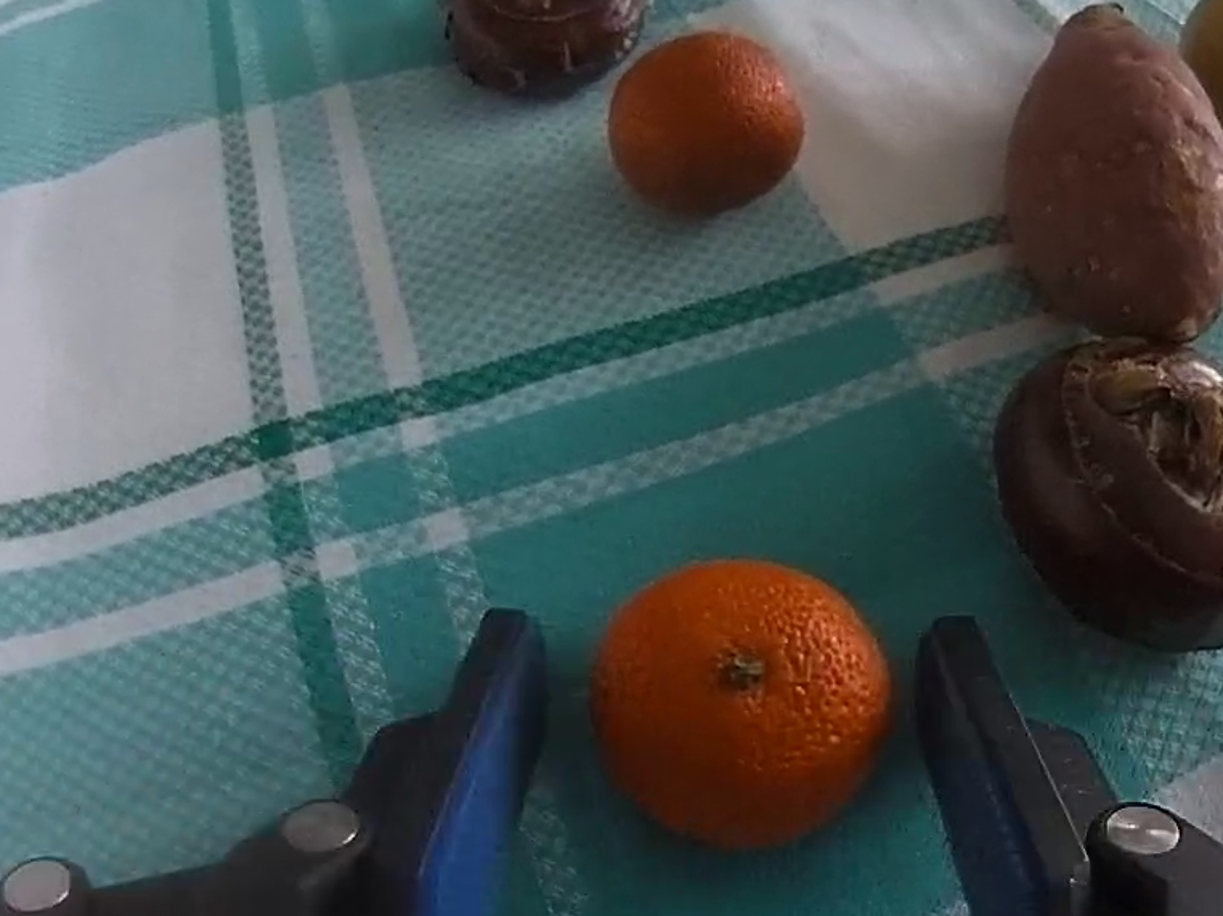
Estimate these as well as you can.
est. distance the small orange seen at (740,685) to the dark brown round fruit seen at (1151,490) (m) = 0.057
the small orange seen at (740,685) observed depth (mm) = 100
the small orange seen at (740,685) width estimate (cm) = 3.3
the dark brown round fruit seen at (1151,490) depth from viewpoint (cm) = 11.5
